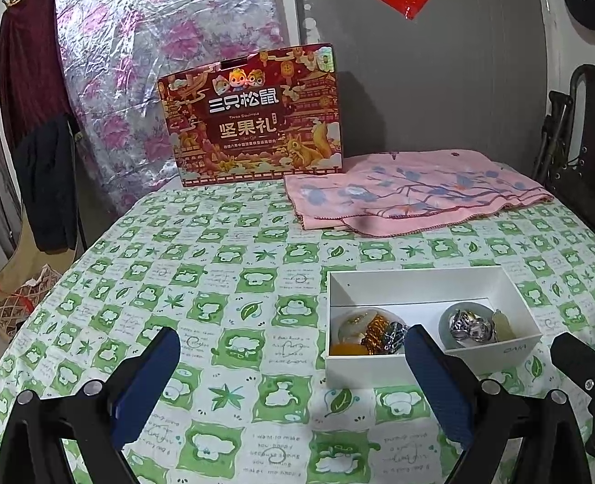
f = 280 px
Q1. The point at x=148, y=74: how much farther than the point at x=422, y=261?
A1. 11.2 inches

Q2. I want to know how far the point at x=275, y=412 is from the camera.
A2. 7.2 inches

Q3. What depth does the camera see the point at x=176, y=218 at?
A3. 19.0 inches

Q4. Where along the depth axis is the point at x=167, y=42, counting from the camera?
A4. 21.9 inches

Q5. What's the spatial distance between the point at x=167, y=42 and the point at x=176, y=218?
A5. 20.5 inches

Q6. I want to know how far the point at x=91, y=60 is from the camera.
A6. 22.1 inches

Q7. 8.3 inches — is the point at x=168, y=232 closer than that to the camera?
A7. no

